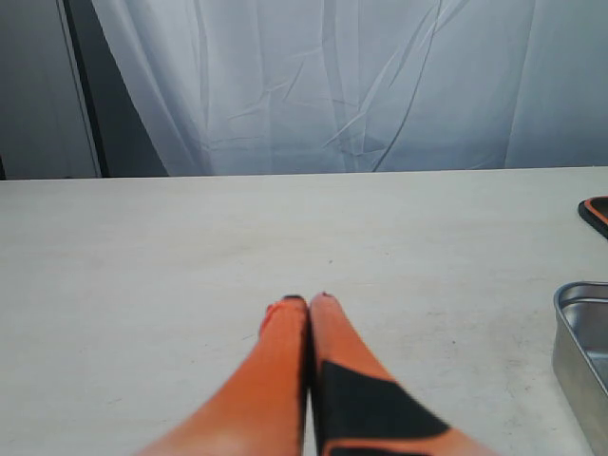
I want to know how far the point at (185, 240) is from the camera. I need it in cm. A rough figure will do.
53 centimeters
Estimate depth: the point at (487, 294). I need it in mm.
446 millimeters
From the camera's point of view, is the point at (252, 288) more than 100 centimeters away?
No
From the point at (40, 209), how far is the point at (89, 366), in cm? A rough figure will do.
32 centimeters
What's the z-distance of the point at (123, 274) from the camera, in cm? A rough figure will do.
48 centimeters
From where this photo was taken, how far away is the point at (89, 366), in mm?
371 millimeters
